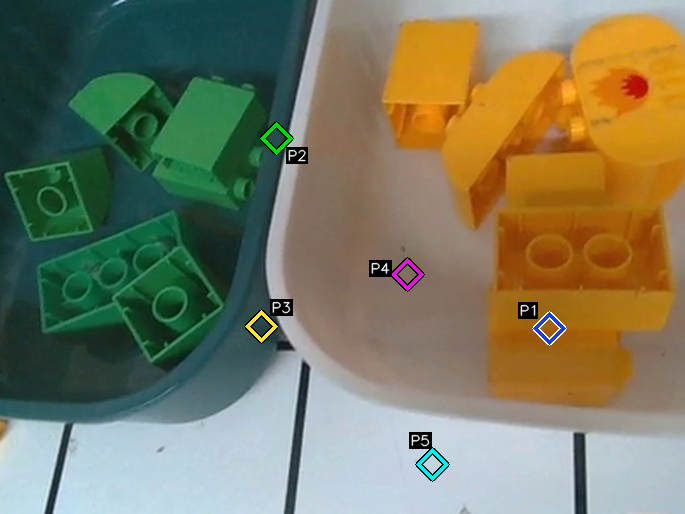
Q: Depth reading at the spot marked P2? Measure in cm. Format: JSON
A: {"value_cm": 21.9}
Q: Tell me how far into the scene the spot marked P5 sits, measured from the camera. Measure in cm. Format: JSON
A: {"value_cm": 22.6}
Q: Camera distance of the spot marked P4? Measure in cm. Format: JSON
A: {"value_cm": 25.4}
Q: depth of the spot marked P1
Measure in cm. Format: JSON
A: {"value_cm": 19.5}
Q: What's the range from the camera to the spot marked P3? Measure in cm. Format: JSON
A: {"value_cm": 21.7}
